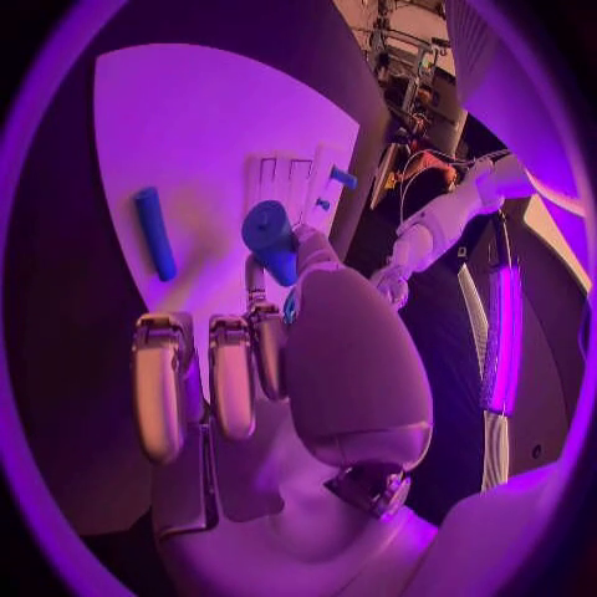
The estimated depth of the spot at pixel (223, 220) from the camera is 13.3 centimetres.
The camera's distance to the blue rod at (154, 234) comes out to 7.5 centimetres.
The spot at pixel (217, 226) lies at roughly 13.0 centimetres from the camera.
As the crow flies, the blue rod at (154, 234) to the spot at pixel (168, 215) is 2.1 centimetres.
